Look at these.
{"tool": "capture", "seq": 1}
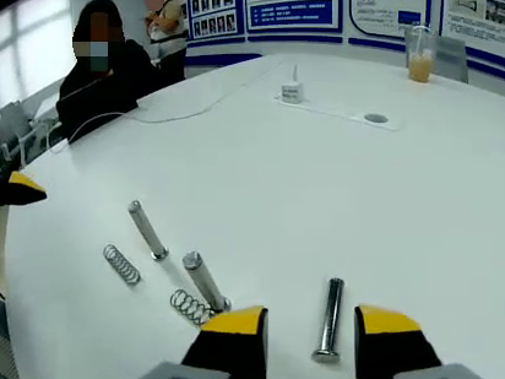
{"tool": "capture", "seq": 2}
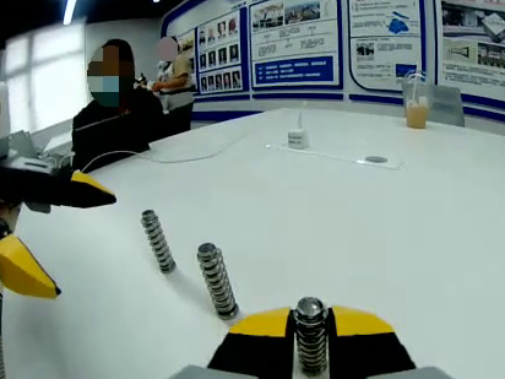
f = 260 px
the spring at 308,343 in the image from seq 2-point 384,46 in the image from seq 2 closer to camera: spring at 308,343 in the image from seq 2
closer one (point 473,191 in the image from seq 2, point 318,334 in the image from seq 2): point 318,334 in the image from seq 2
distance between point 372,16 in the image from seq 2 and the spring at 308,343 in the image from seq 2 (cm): 236.6
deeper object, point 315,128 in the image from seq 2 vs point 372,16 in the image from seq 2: point 372,16 in the image from seq 2
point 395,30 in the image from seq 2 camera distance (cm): 155.8
